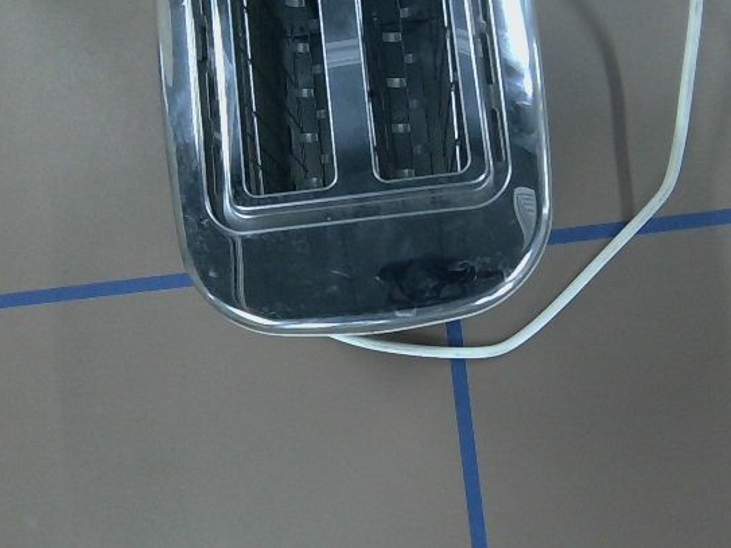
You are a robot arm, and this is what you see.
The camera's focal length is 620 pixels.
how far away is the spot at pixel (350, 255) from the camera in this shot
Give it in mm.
The camera is 245mm from the spot at pixel (350, 255).
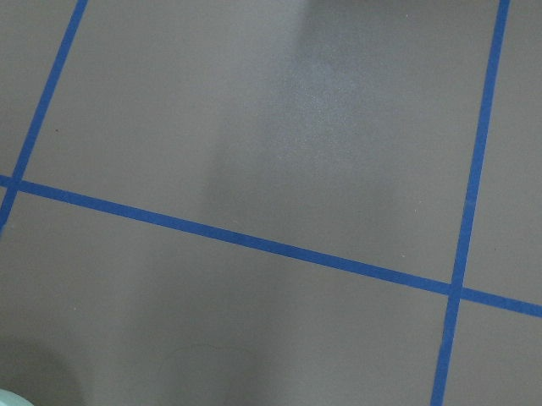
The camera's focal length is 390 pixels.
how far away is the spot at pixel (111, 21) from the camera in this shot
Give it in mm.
The camera is 380mm from the spot at pixel (111, 21).
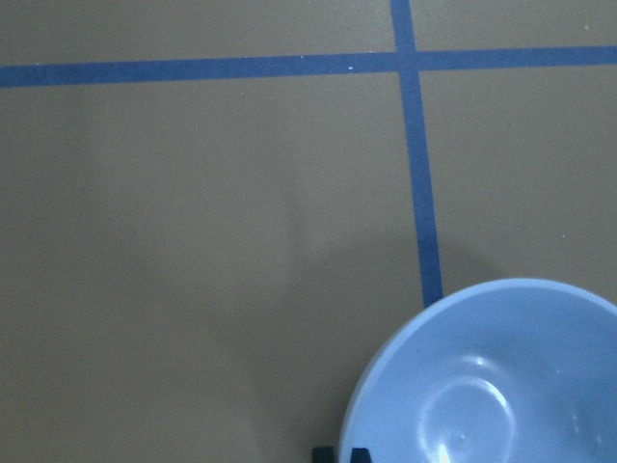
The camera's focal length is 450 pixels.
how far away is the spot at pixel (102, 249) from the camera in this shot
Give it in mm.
The camera is 203mm from the spot at pixel (102, 249).
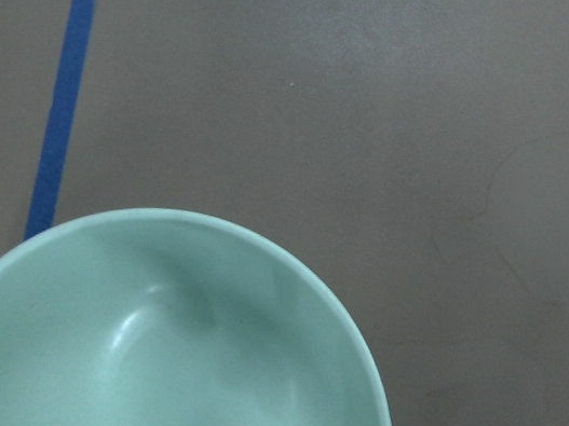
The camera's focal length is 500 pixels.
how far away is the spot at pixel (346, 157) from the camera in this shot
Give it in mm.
The camera is 201mm from the spot at pixel (346, 157).
